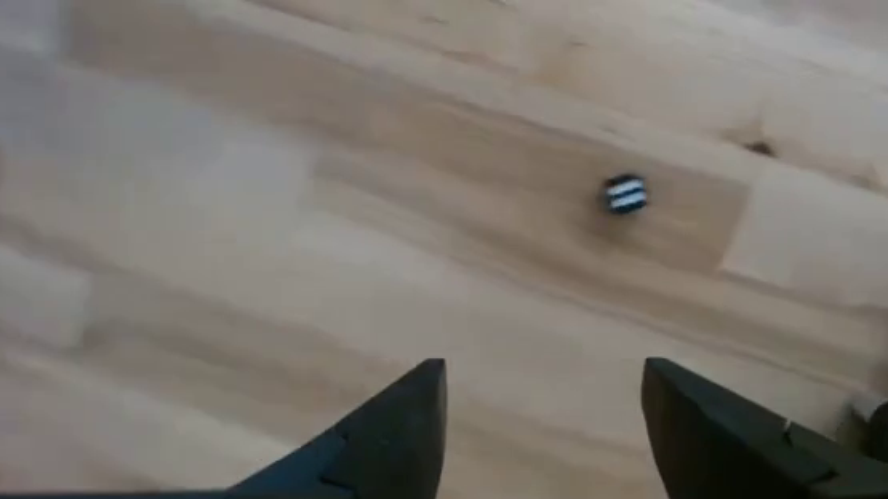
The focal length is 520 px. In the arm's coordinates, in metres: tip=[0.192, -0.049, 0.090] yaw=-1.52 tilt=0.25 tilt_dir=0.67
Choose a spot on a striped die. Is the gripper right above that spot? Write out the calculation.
Striped die: pixel (623, 195)
Going straight down, the gripper lands at: (568, 294)
Offset right in the image ≈ 0.020 m
Offset up in the image ≈ 0.040 m
Image right, in the arm's axes = (cos(yaw), sin(yaw)) = (cos(-1.52), sin(-1.52)) = (0.051, -0.999)
Image up, in the arm's axes = (-sin(yaw), cos(yaw)) = (0.999, 0.051)
Move = offset right * image right + offset up * image up = 0.020 * (0.051, -0.999) + 0.040 * (0.999, 0.051) = (0.041, -0.018) m
New position = tip + move = (0.192, -0.049) + (0.041, -0.018) = (0.233, -0.067) m
Distance to move = sqrt(0.041^2 + (-0.018)^2) = 0.045 m
Lined up (within 0.02 m)? 0.045 >= 0.02, so no
